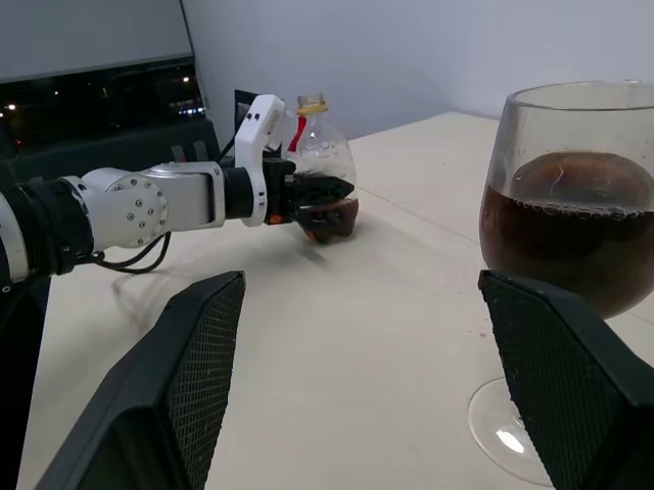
**Question:** quick check: pixel (78, 353) or pixel (575, 280) closer to cam?
**Answer:** pixel (575, 280)

**Question:** Find the distance between pixel (182, 388) and the camera. In cm, please. No need to be exact. Don't use digits.
**Answer:** six centimetres

**Question:** I'd like the distance from the camera to pixel (423, 396). In cm, please. No need to be exact. Don't use digits.
**Answer:** twenty-five centimetres

